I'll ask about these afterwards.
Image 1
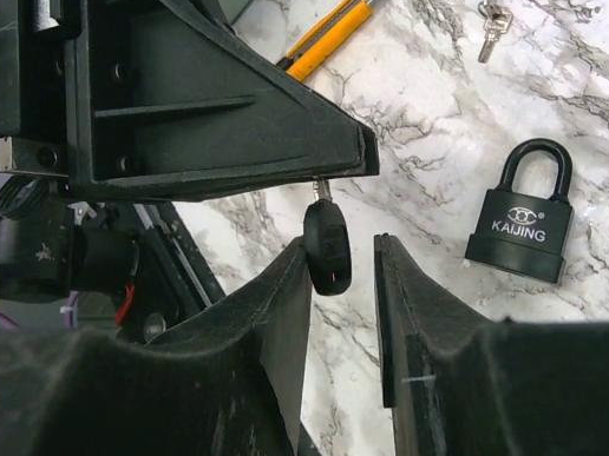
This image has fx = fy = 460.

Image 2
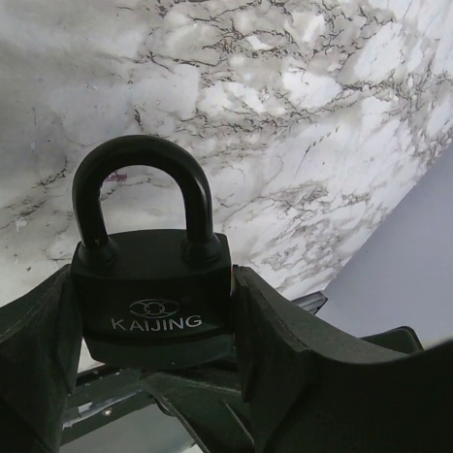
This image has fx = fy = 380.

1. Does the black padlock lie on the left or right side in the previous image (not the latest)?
Right
